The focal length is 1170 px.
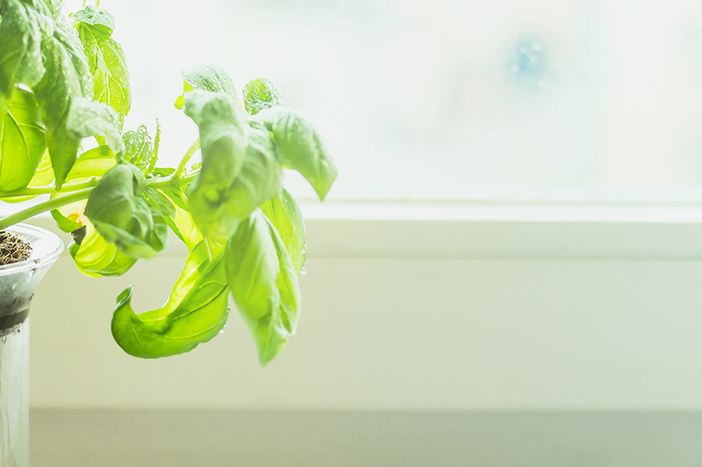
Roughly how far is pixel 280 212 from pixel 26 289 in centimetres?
14

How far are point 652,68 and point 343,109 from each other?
8.7 inches

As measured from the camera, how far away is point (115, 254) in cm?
58

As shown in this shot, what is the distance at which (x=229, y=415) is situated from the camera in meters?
0.80

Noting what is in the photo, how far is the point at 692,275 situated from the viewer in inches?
31.5

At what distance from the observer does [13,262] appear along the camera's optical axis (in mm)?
565

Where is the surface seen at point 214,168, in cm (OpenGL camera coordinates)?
(-5, 3, -47)

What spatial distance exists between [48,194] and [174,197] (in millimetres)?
69

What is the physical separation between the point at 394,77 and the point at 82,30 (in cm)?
31

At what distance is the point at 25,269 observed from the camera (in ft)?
1.84

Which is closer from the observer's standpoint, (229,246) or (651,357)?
(229,246)

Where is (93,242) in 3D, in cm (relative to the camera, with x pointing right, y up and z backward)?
(-13, 0, -59)

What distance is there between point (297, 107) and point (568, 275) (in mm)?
219

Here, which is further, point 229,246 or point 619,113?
point 619,113

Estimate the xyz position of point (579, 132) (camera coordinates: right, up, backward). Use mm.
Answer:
(160, 72, -838)

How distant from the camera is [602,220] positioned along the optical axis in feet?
2.59

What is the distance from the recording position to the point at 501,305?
0.79 metres

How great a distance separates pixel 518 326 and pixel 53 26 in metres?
0.41

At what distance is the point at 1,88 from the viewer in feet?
1.52

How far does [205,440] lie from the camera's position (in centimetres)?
81
